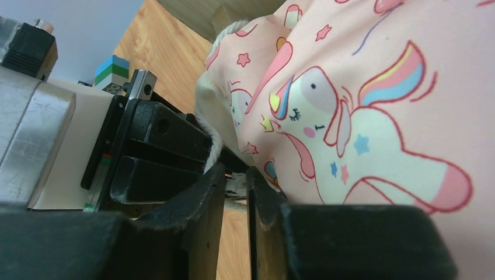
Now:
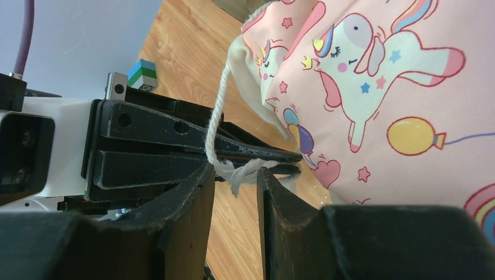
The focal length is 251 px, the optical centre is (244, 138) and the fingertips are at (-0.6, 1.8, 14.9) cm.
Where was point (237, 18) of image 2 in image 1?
[204, 36]
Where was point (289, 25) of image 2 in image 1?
[245, 62]
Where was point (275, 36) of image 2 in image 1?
[233, 76]
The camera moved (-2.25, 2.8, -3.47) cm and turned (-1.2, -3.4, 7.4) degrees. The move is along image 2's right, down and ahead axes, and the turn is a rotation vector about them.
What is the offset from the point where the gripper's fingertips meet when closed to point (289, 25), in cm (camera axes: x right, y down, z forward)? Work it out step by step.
In image 1: (245, 62)
Lens distortion: small
Corrected for the turn = (245, 62) rotated by (1.2, 3.4, -7.4) degrees = (250, 56)
Parallax in x = 250 - 289 = -39 px
Pixels from centre = 250 - 244 = 6 px
Depth = (focal length * move right - pixels from centre * move ahead) / parallax = (251 * (-2.25) - 6 * (-3.47)) / (-39) = (-564.75 - (-20.82)) / (-39) = -543.93 / (-39) = 13.9 cm
Right of the camera = (x - centre x) * depth / focal length = (289 - 244) * 13.9 / 251 = 2.5 cm
Down from the camera = (y - centre y) * depth / focal length = (25 - 138) * 13.9 / 251 = -6.3 cm
Offset = (right, down, depth) - fingertips = (2.5, -6.3, 13.9) - (-0.6, 1.8, 14.9) = (3.1, -8.1, -1.0) cm
Between the fingers? no
